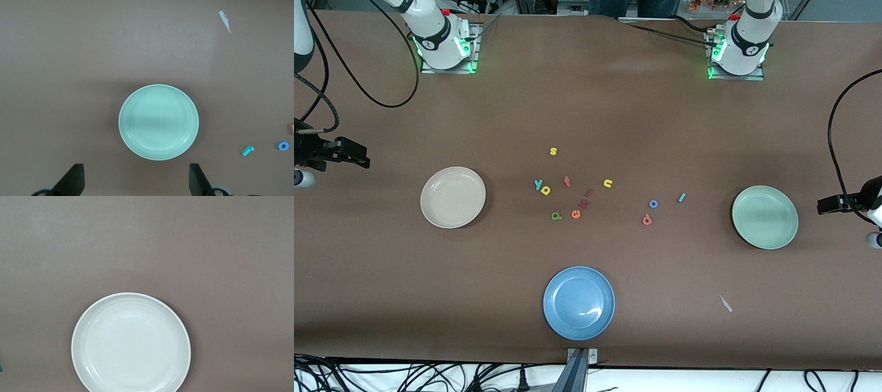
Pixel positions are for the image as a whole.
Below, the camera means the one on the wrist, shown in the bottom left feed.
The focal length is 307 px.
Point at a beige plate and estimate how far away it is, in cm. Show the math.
Pixel: (130, 350)
Edges: (71, 351), (191, 351)
Span in pixels = 191 - 71 = 120 px
True span ~ 20.1 cm
Distance = focal length * true span / span in pixels = 307 * 20.1 / 120 = 51.4 cm
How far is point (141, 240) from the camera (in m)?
0.491
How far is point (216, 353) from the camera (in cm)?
52.1
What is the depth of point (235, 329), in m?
0.510
